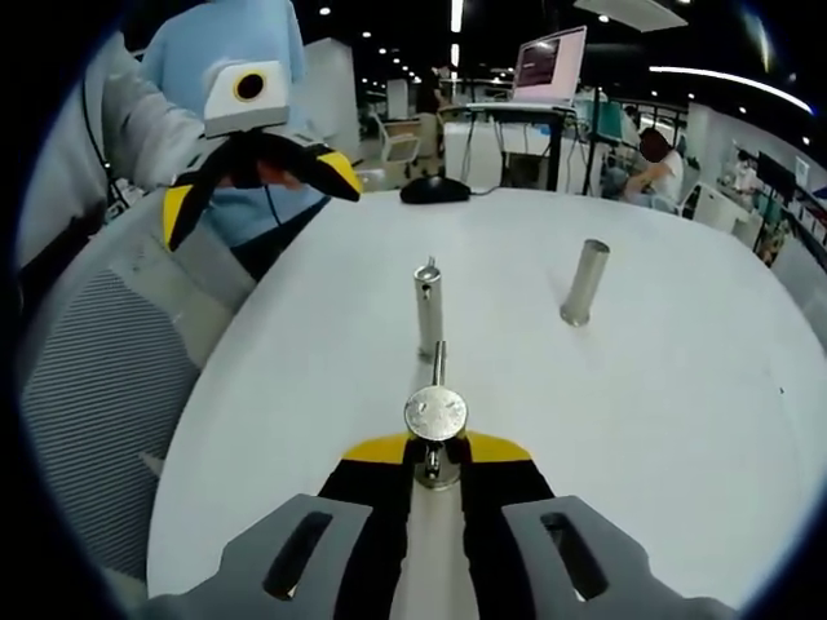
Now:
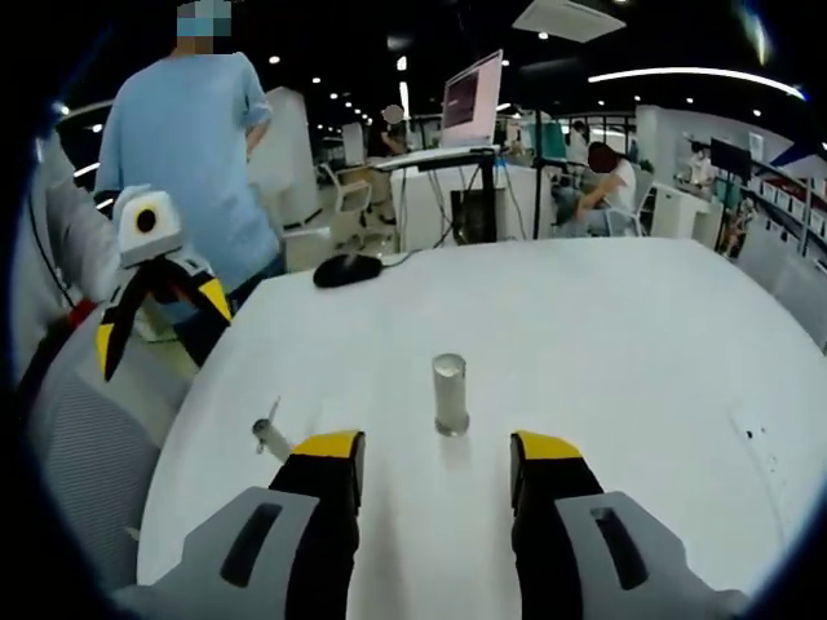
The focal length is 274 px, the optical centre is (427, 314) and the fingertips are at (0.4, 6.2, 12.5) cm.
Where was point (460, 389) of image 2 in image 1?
[595, 275]
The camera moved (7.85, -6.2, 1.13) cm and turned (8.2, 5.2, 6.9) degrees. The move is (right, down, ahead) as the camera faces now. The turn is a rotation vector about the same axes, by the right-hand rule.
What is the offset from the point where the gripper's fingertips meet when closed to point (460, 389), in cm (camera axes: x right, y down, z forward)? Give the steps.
Same point in image 1: (595, 275)
Lens distortion: too large to triangulate
Depth by eye ~ 15.9 cm
Right of the camera ~ 2.0 cm
Down from the camera ~ 4.5 cm
Offset = (right, down, depth) - fingertips = (2.0, 4.5, 15.9) - (0.4, 6.2, 12.5) = (1.6, -1.7, 3.4) cm
Between the fingers? no
